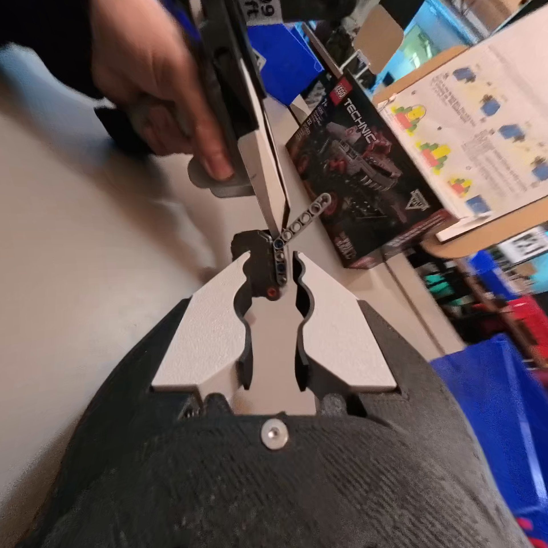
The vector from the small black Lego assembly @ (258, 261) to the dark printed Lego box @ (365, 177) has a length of 0.247 m.
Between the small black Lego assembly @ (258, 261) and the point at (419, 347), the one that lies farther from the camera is the point at (419, 347).
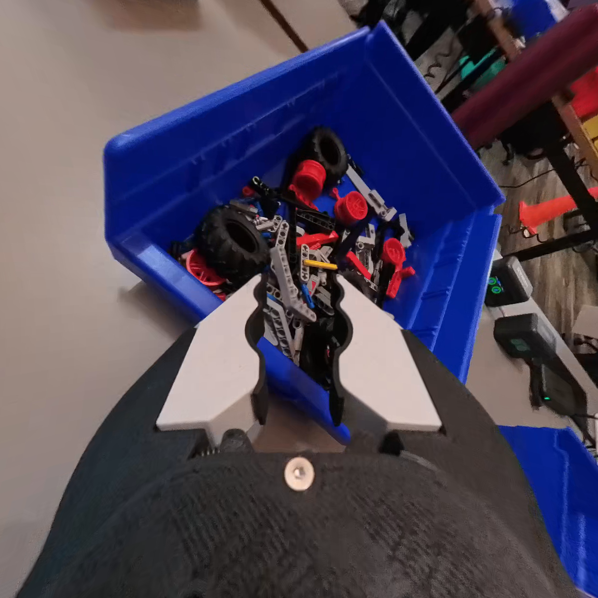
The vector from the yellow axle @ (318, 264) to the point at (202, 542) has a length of 0.191 m.
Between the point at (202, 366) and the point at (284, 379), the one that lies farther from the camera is the point at (284, 379).
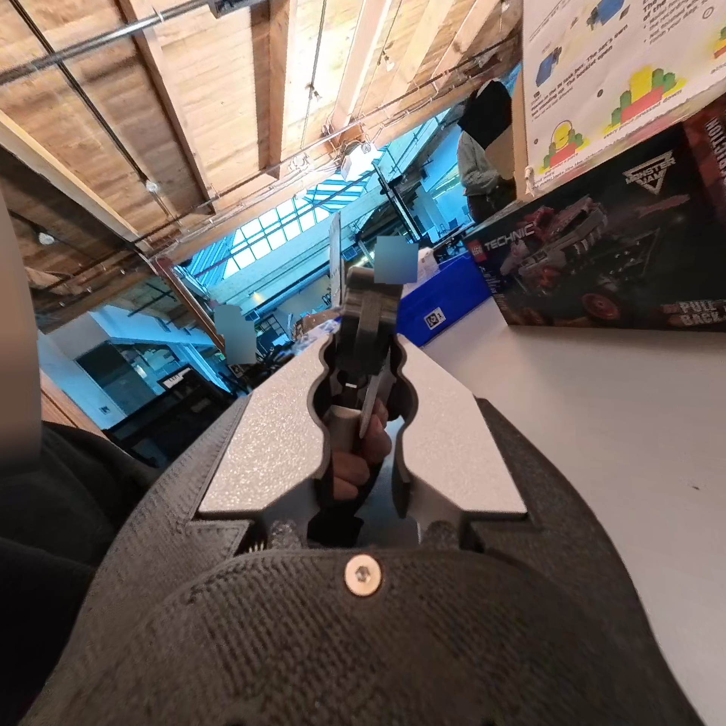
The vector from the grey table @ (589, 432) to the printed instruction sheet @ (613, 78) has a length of 0.380 m.
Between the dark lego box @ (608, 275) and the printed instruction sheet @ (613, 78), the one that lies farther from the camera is the printed instruction sheet.
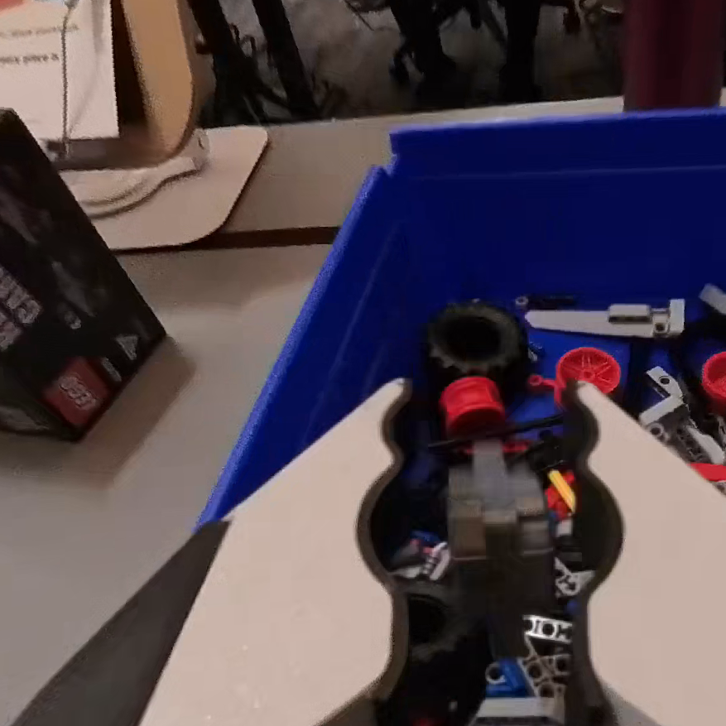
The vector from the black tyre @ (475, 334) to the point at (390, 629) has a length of 0.283 m.
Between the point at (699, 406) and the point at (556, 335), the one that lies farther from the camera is the point at (556, 335).
